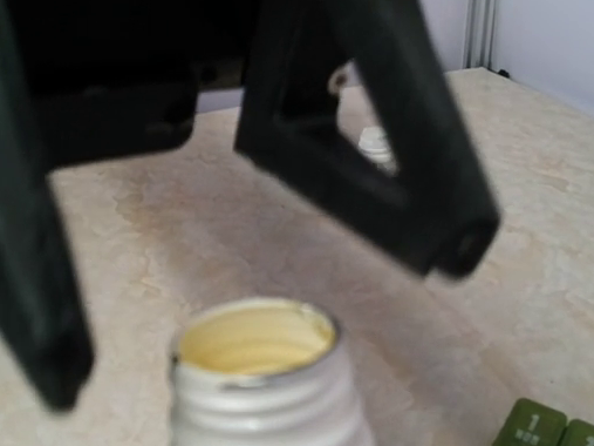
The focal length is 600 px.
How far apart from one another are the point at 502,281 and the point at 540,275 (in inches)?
1.28

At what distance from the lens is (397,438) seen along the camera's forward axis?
1.011 feet

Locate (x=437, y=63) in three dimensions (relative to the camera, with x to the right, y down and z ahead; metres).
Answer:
(0.023, -0.025, 0.093)

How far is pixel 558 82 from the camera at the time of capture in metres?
0.80

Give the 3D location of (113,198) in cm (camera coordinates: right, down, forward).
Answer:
(-17.1, -2.2, 54.0)

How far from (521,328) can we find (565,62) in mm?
542

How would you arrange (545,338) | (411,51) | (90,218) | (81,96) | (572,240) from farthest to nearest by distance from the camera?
(90,218), (572,240), (545,338), (81,96), (411,51)

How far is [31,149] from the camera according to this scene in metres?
0.06

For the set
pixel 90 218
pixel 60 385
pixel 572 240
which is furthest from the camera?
pixel 90 218

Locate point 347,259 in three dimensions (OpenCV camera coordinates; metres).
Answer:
(0.038, 0.028, 0.452)

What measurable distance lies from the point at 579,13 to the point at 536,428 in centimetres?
64.6

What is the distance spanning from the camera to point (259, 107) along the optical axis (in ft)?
0.45

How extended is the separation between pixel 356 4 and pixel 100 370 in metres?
0.31

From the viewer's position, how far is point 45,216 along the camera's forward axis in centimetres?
5.9

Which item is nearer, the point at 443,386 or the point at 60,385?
the point at 60,385

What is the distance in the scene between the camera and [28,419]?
1.034 feet

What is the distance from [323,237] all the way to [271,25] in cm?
35.9

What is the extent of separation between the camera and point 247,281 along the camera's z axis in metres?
0.43

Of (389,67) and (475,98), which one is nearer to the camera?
(389,67)

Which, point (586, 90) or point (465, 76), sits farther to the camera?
point (465, 76)

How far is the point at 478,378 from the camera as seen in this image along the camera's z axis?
1.129 feet

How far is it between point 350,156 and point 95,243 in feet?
1.30

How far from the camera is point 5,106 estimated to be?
0.06 m
